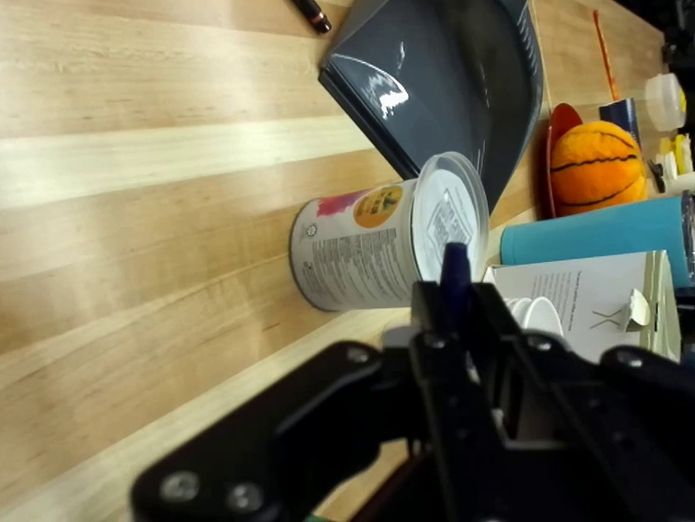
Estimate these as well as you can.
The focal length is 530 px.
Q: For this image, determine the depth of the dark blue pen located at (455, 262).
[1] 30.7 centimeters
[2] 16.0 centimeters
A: [2] 16.0 centimeters
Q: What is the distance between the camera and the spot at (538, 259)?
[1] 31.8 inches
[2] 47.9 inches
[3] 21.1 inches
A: [3] 21.1 inches
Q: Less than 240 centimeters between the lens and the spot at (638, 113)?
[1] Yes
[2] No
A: [1] Yes
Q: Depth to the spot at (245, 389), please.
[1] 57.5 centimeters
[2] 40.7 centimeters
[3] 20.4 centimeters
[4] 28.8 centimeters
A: [4] 28.8 centimeters
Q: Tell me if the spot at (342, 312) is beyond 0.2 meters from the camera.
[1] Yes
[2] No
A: [1] Yes
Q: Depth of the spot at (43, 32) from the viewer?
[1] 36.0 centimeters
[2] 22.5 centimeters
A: [2] 22.5 centimeters
